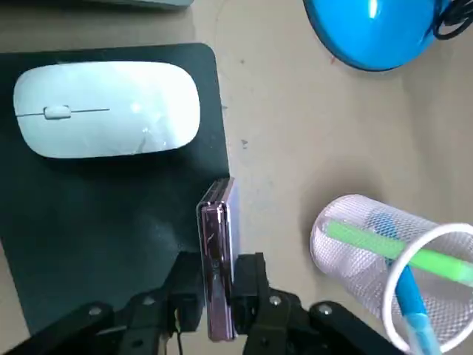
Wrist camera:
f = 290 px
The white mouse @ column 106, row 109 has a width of 6 centimetres.
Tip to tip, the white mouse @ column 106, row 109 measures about 11 centimetres.
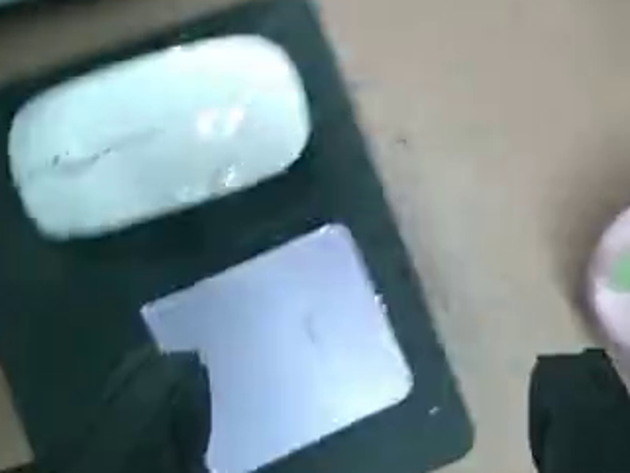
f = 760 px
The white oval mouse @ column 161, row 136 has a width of 6 centimetres.
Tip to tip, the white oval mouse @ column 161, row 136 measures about 11 centimetres.
